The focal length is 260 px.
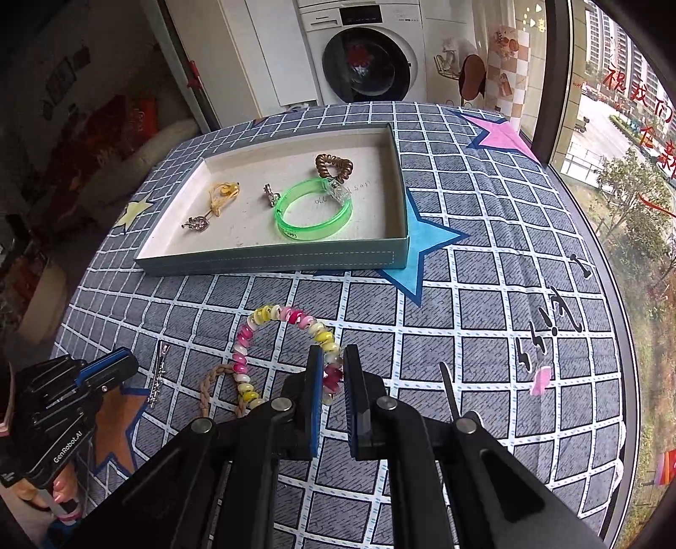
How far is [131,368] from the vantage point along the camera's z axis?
154 mm

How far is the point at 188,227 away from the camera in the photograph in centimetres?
29.3

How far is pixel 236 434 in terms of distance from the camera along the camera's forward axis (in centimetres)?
6.8

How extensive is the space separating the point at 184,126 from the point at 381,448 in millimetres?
1542

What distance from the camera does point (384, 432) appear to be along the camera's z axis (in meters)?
0.072

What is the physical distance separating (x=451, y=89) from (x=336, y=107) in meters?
1.058

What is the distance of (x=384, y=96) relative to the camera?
100.2cm

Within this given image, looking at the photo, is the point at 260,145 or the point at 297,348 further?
the point at 260,145

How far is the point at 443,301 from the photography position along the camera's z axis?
0.182 meters

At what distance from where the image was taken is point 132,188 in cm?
96.0

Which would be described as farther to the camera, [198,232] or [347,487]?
[198,232]

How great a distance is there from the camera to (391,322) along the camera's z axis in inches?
7.19

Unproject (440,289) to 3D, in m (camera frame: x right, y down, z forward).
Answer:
(0.085, 0.000, 0.188)

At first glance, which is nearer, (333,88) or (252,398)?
(252,398)

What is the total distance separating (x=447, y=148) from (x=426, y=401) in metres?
0.308

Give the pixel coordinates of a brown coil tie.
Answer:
(333,165)

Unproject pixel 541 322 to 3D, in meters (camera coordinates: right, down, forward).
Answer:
(0.164, 0.026, 0.153)

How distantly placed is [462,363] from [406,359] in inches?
1.55

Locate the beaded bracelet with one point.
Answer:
(270, 333)
